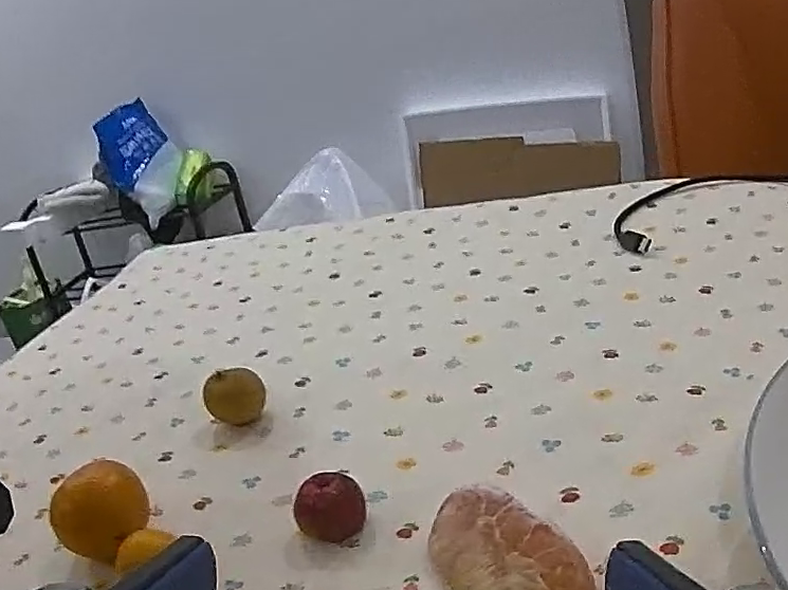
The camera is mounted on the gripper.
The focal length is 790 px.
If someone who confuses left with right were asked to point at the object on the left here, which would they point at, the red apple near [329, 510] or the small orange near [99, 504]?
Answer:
the red apple
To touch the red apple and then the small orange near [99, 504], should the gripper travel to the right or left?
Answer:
left
